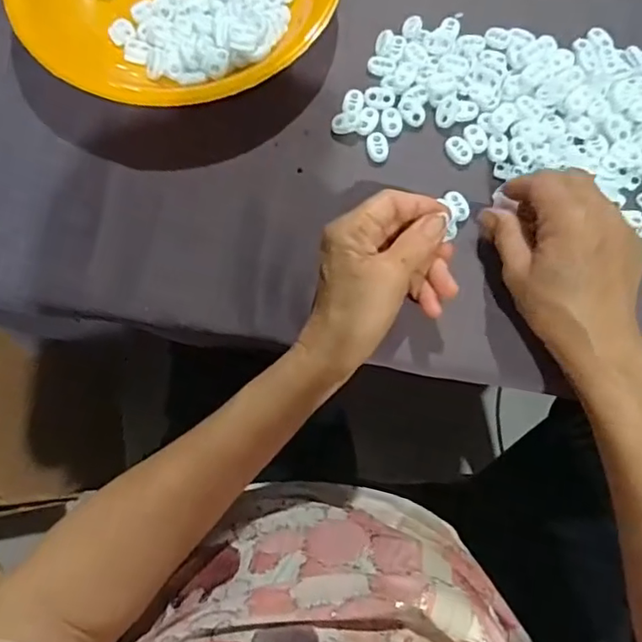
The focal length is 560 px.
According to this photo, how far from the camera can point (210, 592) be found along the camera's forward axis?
327 mm

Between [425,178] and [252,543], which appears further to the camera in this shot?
[425,178]

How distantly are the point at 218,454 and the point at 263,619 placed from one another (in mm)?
90

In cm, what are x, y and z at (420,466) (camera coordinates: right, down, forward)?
(10.8, 15.8, 61.4)

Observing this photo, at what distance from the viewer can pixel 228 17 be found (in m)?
0.40

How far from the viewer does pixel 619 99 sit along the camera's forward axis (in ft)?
1.32

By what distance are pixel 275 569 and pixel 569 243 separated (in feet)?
0.82

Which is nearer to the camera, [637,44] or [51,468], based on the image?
[637,44]

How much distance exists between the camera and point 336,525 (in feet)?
1.20

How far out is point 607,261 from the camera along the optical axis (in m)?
0.31

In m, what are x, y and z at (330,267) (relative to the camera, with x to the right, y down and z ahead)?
(0.005, -0.031, 0.323)

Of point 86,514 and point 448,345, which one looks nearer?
point 86,514

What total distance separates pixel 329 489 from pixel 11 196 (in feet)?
1.02

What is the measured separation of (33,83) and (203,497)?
1.076 feet

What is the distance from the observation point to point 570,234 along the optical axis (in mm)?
313

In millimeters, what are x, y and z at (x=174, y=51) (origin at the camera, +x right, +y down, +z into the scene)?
(-106, -195, 399)

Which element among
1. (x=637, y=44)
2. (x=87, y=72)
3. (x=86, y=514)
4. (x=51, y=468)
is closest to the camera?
(x=86, y=514)

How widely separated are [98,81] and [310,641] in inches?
15.06

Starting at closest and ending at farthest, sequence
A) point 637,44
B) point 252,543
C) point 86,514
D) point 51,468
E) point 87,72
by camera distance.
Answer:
point 86,514 < point 252,543 < point 87,72 < point 637,44 < point 51,468

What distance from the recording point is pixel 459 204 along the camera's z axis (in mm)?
388

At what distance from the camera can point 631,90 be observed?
405 mm

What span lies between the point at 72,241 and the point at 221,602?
25.2 cm

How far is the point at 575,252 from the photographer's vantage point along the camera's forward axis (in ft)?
1.02
